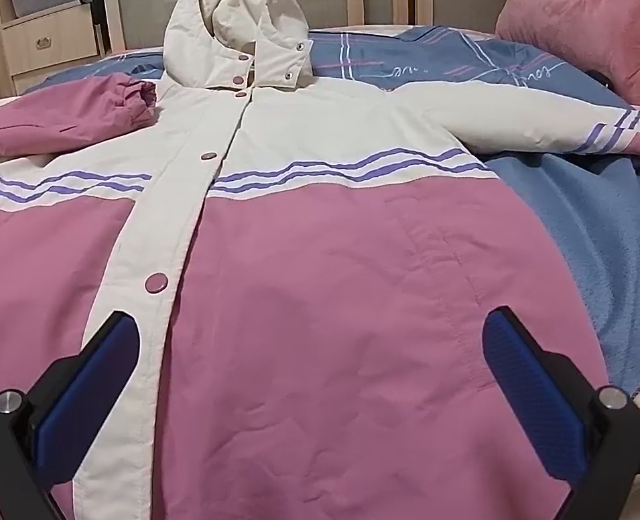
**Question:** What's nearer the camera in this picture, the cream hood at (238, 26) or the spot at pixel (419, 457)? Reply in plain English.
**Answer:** I'd say the spot at pixel (419, 457).

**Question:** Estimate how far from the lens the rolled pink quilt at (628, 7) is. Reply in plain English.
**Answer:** Around 50.2 centimeters.

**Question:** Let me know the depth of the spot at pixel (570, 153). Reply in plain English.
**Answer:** The spot at pixel (570, 153) sits about 33.4 centimeters away.

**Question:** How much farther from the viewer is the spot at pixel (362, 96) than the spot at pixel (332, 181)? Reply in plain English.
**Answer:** Just about 16.1 centimeters.

